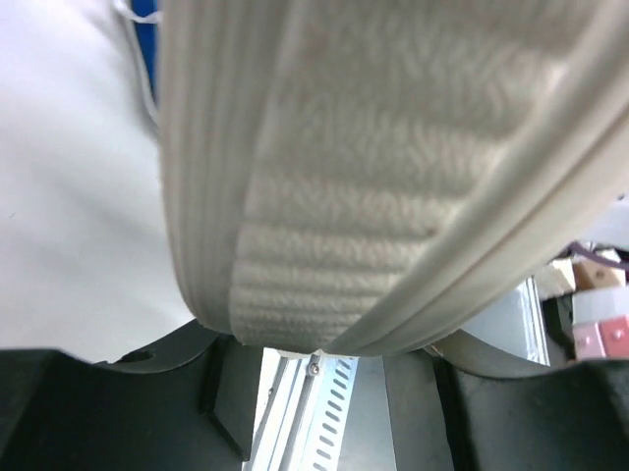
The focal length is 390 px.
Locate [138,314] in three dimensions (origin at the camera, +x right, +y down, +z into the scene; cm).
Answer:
(-13.3, 5.7, 27.9)

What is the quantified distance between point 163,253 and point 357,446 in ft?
0.820

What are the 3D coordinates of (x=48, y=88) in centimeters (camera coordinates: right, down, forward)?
(-21.7, -11.8, 30.4)

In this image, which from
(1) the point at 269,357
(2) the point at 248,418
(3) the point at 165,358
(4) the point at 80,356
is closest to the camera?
(3) the point at 165,358

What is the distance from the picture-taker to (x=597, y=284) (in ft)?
10.322

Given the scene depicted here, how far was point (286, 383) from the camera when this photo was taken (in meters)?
0.338

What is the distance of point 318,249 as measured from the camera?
65 millimetres

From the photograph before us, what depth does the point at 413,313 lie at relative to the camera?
77 mm

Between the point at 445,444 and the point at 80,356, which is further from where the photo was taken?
the point at 80,356

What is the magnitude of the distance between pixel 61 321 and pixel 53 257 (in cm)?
4.4

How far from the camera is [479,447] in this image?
0.186ft

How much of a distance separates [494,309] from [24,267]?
65.8cm

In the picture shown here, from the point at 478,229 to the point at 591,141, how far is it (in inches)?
0.74

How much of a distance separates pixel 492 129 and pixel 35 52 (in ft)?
1.270

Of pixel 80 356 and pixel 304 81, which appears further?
pixel 80 356

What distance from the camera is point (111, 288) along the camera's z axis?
0.274 m

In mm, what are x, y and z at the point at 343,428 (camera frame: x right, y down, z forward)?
(22, 179, 355)

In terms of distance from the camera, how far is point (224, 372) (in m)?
0.083

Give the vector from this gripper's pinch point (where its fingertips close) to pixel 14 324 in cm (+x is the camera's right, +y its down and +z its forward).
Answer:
(-18.5, 3.4, 8.0)

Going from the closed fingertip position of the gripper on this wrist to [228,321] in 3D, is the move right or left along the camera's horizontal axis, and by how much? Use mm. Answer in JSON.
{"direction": "left", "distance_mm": 21}

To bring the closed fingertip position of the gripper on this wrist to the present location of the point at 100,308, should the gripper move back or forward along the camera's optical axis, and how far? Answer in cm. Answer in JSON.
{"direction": "forward", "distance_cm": 11.5}

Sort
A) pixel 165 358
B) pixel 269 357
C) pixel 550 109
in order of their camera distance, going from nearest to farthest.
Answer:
1. pixel 550 109
2. pixel 165 358
3. pixel 269 357

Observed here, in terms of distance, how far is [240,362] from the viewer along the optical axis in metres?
0.098

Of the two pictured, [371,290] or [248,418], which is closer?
[371,290]

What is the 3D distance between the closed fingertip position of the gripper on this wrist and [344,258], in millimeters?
84

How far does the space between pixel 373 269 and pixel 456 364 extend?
2.1 centimetres

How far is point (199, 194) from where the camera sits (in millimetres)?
61
